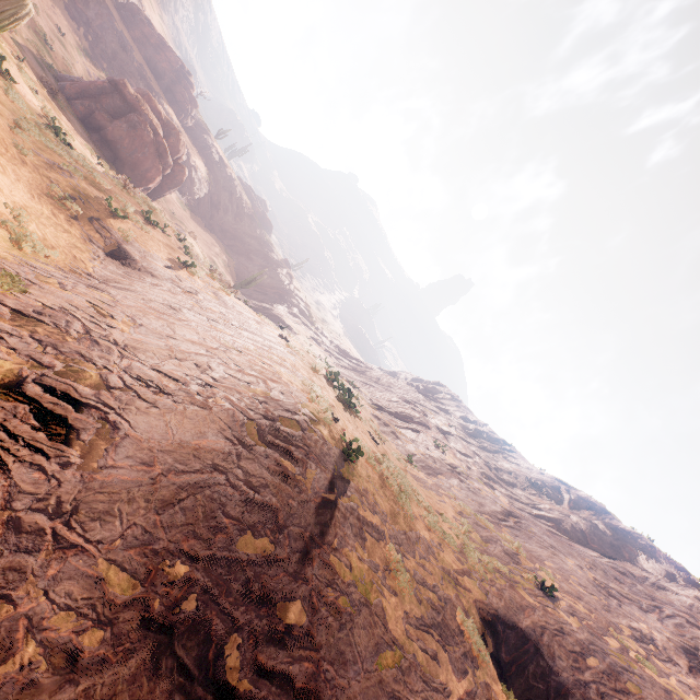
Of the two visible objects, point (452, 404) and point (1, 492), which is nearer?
point (1, 492)

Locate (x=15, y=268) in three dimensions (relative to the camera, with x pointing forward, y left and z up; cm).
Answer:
(620, 592, 144)

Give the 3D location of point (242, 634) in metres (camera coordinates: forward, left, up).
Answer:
(4.21, 1.30, -3.43)

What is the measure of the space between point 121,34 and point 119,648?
58991 mm

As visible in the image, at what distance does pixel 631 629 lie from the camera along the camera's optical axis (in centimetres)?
1398

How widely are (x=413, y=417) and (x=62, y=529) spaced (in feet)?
92.8

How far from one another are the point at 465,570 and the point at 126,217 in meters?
15.2

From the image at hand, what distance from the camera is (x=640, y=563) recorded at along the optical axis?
1024 inches

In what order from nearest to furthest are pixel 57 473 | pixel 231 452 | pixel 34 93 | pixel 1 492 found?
1. pixel 1 492
2. pixel 57 473
3. pixel 231 452
4. pixel 34 93

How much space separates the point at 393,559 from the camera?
7.27 m

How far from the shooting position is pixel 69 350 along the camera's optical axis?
5.11 m

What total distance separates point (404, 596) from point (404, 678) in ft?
4.61

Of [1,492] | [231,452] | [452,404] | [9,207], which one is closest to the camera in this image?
[1,492]

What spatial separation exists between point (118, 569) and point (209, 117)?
312 ft

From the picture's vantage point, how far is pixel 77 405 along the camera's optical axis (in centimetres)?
453

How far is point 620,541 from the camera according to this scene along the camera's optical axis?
27.7 m

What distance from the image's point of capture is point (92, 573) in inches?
140

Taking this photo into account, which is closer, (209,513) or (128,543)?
(128,543)

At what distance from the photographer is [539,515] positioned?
27672mm

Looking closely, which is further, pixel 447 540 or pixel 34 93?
pixel 34 93

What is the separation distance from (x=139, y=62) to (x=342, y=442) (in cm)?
5583

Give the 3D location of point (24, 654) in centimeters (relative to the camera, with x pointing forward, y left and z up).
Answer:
(291, 270, -253)

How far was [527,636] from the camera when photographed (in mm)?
9008
